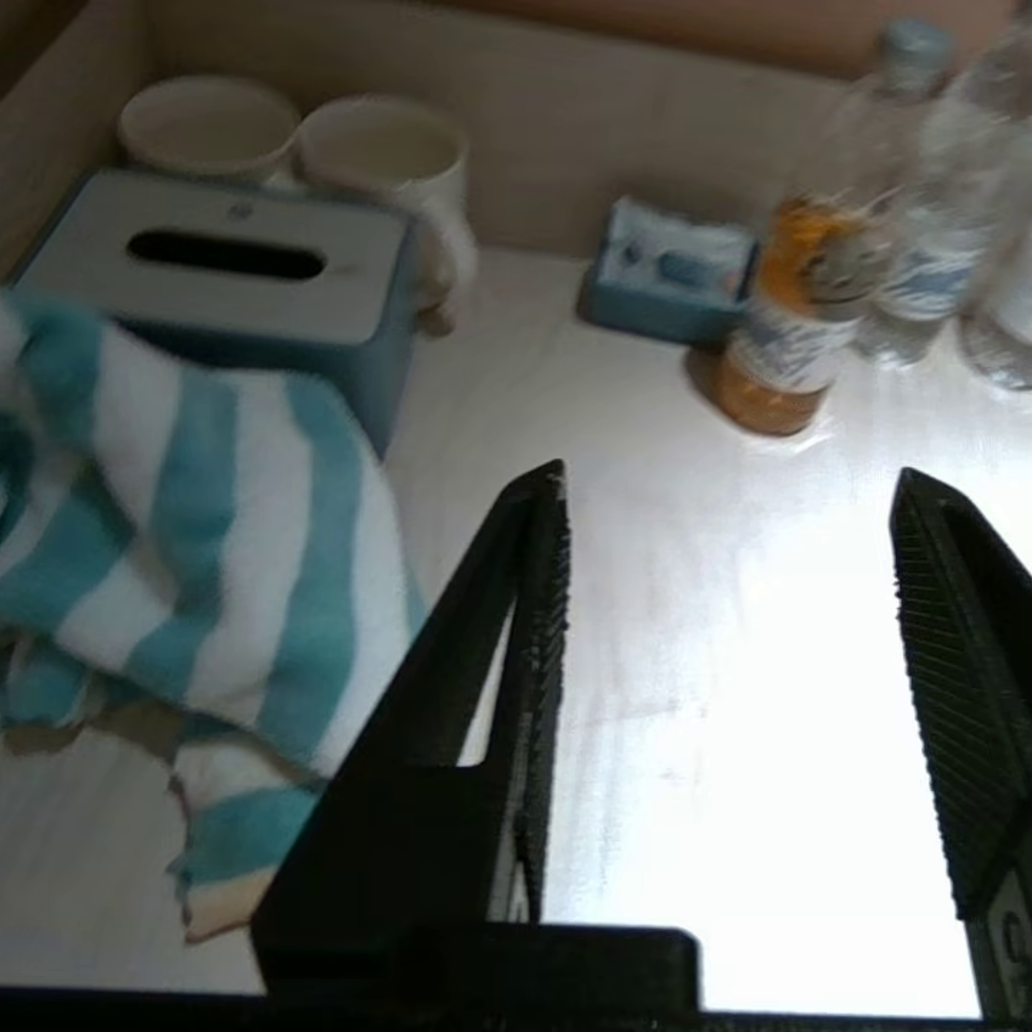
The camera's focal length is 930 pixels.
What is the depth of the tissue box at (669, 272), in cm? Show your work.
True size: about 7.5 cm
Opposite edges: (653, 336), (683, 220)
Apparent size = sqrt((683 - 653)^2 + (336 - 220)^2) = 120 px
Depth = focal length * true size / apparent size = 930 * 7.5 / 120 = 58.1 cm
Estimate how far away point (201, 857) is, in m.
0.349
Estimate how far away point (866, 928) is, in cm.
38.8
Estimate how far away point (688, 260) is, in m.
0.590
